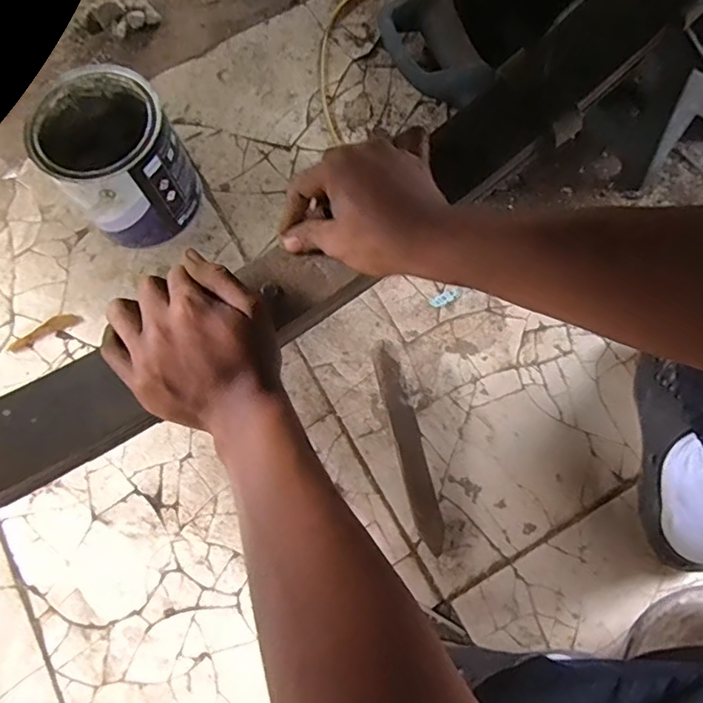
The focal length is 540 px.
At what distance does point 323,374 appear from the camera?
2.161 feet

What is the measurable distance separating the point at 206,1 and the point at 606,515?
868mm

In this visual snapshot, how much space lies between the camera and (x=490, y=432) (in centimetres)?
62.8

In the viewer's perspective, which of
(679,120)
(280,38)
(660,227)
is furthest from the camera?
(280,38)

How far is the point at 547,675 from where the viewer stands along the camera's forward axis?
30.5cm

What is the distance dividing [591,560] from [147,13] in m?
0.913

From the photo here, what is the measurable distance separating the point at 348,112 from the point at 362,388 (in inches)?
15.19

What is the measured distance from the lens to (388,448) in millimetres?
630

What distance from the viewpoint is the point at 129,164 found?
1.841ft

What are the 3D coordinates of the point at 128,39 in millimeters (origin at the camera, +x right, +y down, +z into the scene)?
(-318, -444, 768)

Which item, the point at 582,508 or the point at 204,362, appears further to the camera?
the point at 582,508

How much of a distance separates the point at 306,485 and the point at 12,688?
495mm

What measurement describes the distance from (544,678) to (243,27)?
2.767 feet

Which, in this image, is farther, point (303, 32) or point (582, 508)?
point (303, 32)

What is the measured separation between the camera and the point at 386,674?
0.215 m

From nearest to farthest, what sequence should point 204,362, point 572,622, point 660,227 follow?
point 660,227 < point 204,362 < point 572,622

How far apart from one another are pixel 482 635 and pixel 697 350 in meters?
0.411

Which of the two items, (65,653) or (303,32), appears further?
(303,32)

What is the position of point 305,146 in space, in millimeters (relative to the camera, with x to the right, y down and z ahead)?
(-63, -278, 732)

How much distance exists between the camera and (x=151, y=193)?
1.986 ft

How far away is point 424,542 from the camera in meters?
0.588

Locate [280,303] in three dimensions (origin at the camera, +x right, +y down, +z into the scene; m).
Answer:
(-0.056, -0.038, 0.421)

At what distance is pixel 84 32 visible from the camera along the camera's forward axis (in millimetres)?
773
